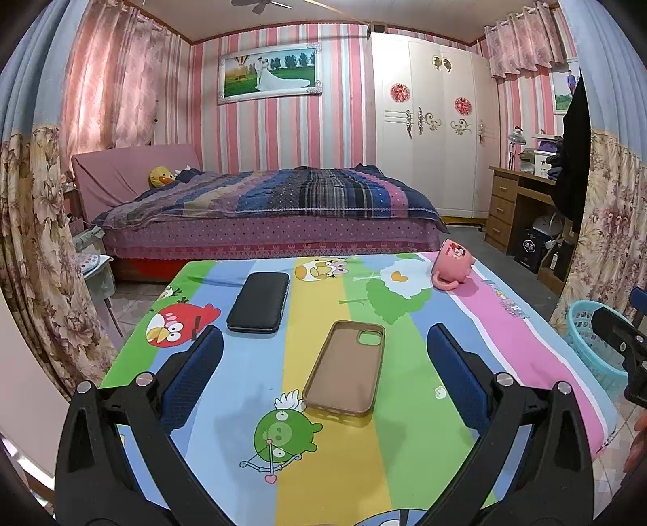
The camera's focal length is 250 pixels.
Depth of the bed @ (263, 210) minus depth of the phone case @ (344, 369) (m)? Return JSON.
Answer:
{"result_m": 0.88}
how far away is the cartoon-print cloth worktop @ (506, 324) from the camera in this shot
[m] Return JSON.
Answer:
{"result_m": 0.32}
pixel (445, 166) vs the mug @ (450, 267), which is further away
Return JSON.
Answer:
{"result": "pixel (445, 166)"}
